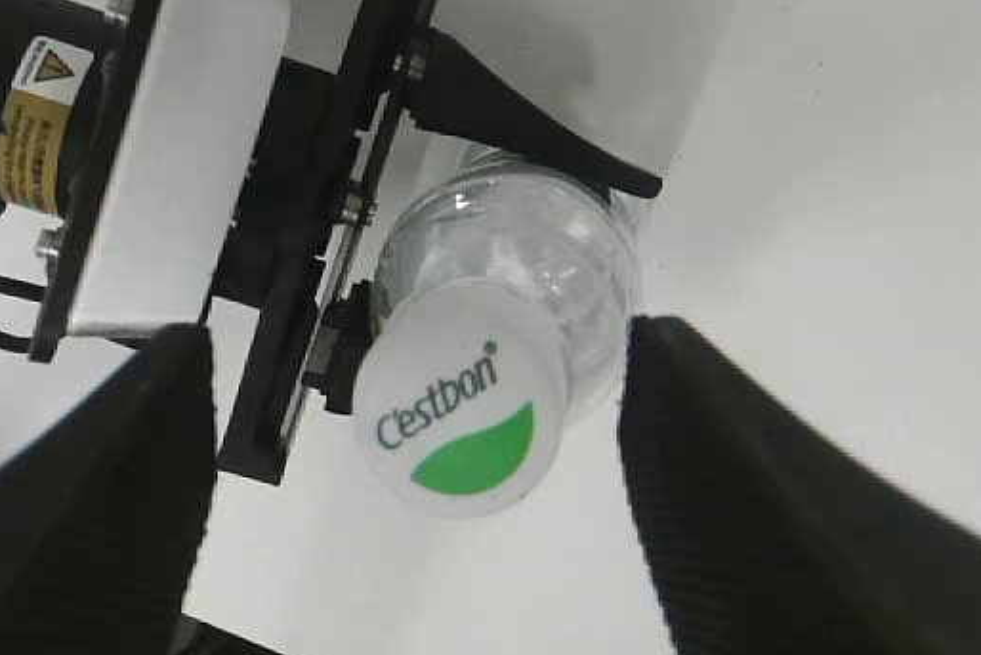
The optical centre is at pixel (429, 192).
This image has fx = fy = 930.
Question: To reach the bottle, what x, y, z offset in cm should be added to the fingertip position? Axes are the camera's: x right, y up, z backward.
Answer: [1.3, 0.8, -2.4]

